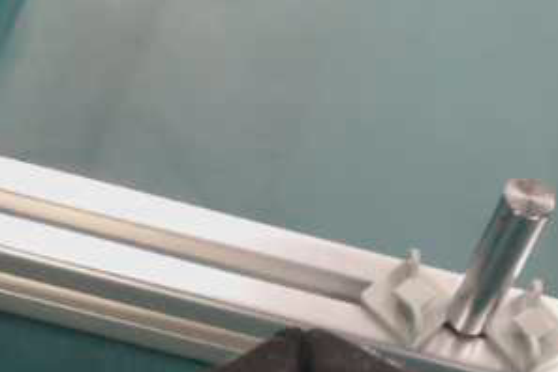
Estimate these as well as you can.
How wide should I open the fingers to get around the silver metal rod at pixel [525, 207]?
~12 millimeters
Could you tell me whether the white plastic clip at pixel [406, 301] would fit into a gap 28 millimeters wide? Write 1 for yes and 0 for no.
1
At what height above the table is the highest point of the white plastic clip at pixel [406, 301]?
~33 millimeters
